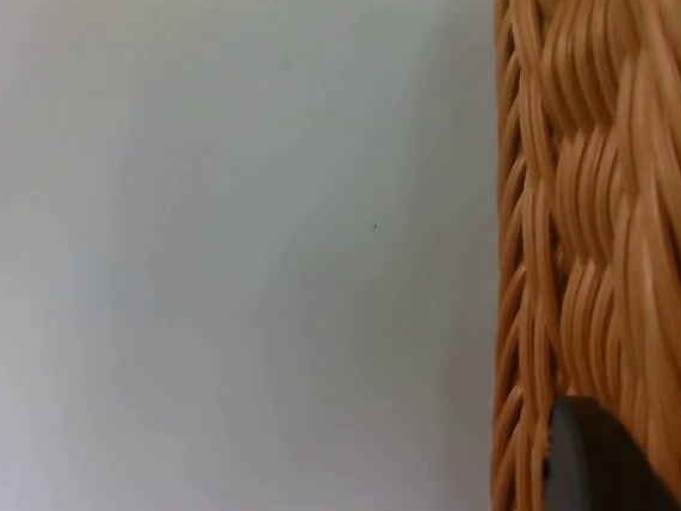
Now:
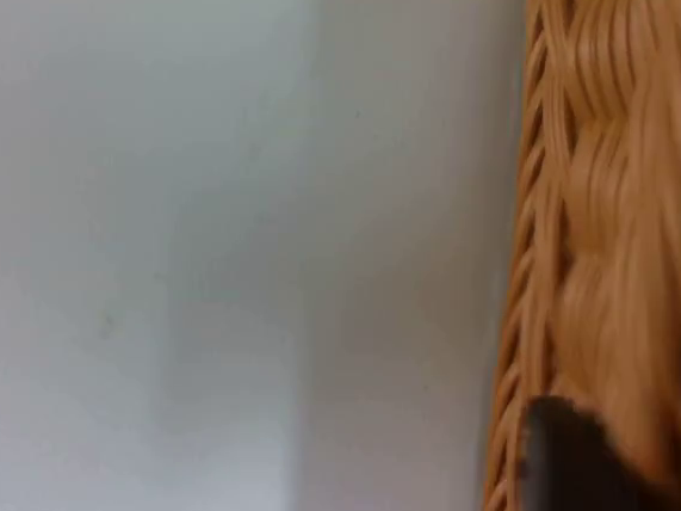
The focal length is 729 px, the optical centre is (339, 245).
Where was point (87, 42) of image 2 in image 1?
out of view
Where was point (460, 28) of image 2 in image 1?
[457, 27]
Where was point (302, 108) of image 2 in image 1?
[383, 31]
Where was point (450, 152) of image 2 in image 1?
[443, 77]
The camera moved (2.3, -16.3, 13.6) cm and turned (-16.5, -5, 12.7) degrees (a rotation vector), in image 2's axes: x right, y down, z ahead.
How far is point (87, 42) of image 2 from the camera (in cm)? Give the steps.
In image 1: out of view, so can't triangulate
Estimated depth: about 13.6 cm
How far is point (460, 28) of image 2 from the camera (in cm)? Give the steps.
In image 1: (457, 27)
Lens distortion: small
Without the rotation = (457, 27) rotated by (16.5, 5, -12.7) degrees = (461, -269)
Parallax in y = -269 - 28 = -297 px
Pixels from centre = -269 - 245 = -514 px
Depth = (focal length * move down - pixels from centre * move ahead) / parallax = (729 * (-16.3) - (-514) * 13.6) / (-297) = (-11882.7 - (-6990.4)) / (-297) = -4892.3 / (-297) = 16.5 cm
